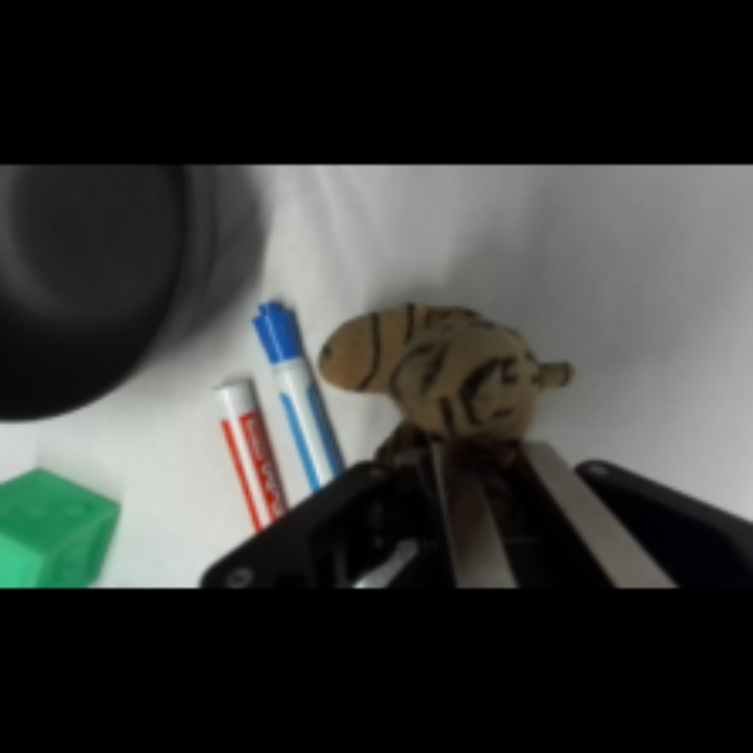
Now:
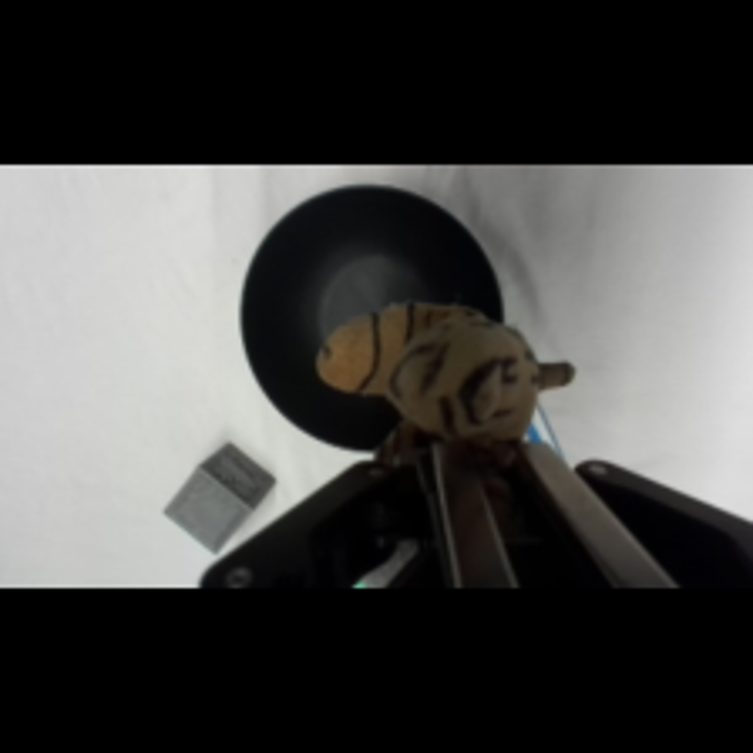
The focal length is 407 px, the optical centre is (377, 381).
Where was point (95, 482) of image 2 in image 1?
out of view
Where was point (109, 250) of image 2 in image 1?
out of view
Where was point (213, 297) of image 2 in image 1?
out of view
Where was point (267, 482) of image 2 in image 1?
out of view
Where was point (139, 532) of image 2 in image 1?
out of view
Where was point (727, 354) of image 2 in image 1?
[603, 357]
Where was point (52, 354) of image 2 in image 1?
out of view
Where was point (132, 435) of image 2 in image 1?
out of view
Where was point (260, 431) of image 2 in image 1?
out of view
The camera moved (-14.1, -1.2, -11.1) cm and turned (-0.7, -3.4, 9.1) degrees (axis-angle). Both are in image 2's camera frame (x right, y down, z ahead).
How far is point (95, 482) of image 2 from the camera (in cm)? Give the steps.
Match in image 1: out of view, so can't triangulate
Depth by eye ~ 39.0 cm
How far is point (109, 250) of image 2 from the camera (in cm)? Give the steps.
Match in image 1: out of view, so can't triangulate
Depth by eye ~ 34.2 cm
